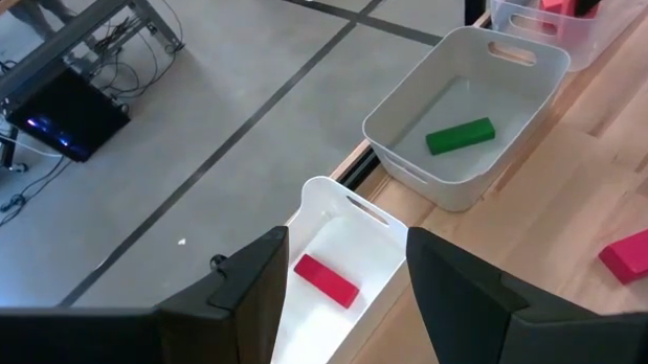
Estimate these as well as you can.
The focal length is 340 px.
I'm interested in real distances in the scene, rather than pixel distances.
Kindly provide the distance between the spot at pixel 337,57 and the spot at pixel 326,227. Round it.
6 ft.
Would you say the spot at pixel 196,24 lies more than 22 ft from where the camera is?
No.
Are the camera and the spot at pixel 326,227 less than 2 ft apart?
Yes.
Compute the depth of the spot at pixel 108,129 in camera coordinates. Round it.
8 ft.
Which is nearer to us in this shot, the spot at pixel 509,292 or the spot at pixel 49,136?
The spot at pixel 509,292.
